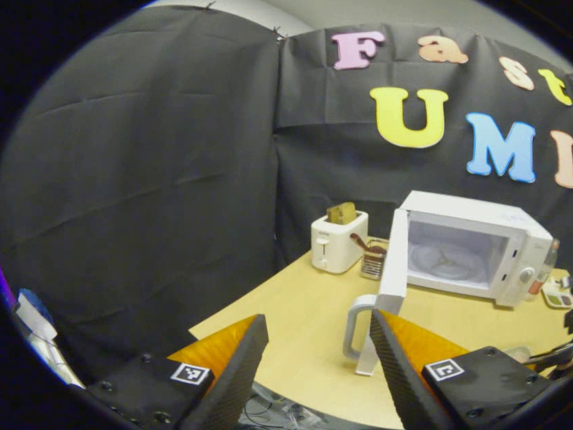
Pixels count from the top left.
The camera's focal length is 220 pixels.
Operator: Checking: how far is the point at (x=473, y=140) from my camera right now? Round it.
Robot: about 0.63 m
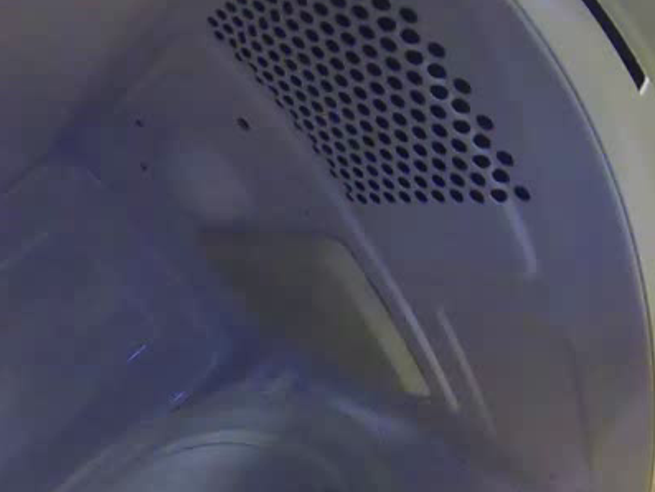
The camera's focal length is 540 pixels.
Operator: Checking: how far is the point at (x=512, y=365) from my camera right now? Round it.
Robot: about 0.13 m
